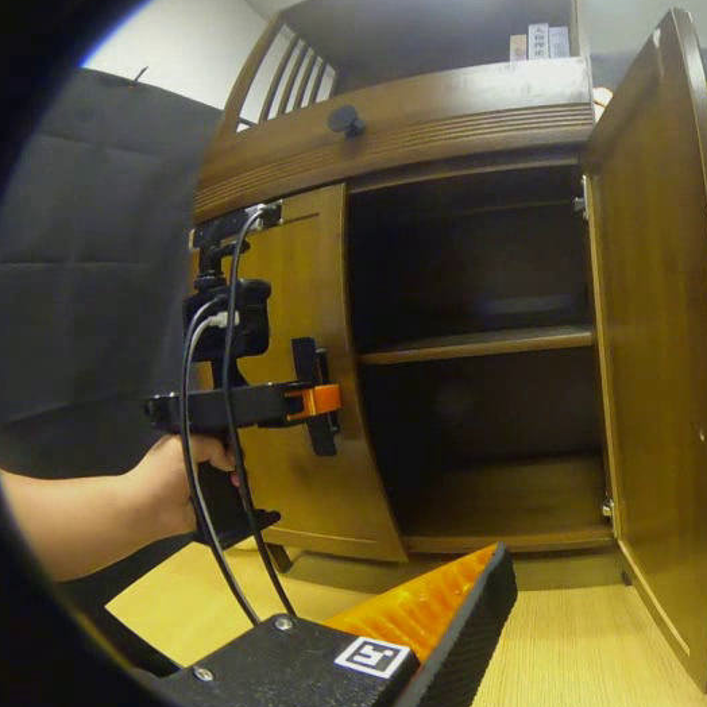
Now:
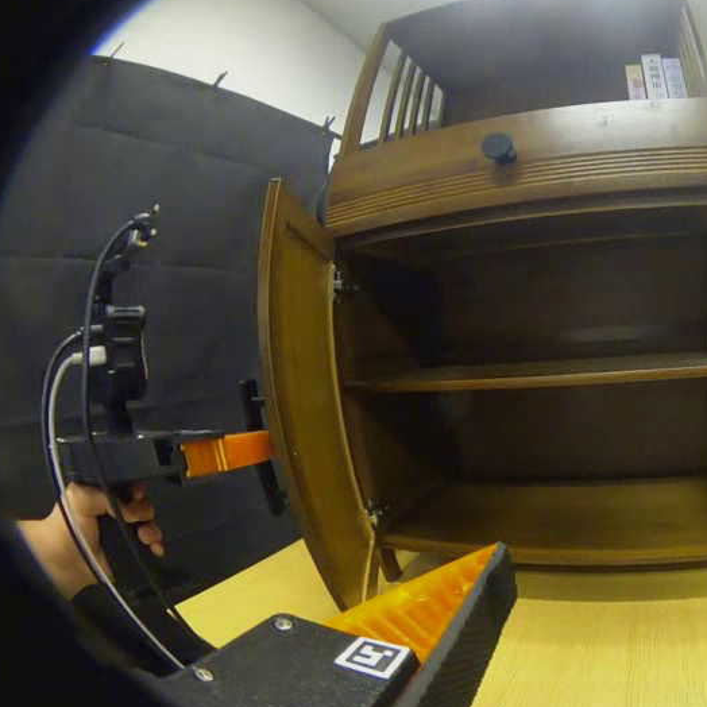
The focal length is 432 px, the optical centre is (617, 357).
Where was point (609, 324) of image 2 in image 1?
[480, 298]
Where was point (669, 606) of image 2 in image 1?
[545, 597]
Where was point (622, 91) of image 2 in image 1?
[508, 61]
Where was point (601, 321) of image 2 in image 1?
[472, 296]
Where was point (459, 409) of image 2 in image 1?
hidden
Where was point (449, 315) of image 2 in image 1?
hidden
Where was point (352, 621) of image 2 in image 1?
on the gripper
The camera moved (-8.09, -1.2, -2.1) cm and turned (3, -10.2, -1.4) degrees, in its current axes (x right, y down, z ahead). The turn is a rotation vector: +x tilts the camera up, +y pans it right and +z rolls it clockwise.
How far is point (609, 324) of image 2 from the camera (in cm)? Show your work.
Match in image 1: (480, 298)
Lens distortion: too large to triangulate
Estimated depth ≈ 71.1 cm
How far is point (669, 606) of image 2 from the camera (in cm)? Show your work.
Match in image 1: (545, 597)
Lens distortion: too large to triangulate
Estimated depth ≈ 46.5 cm
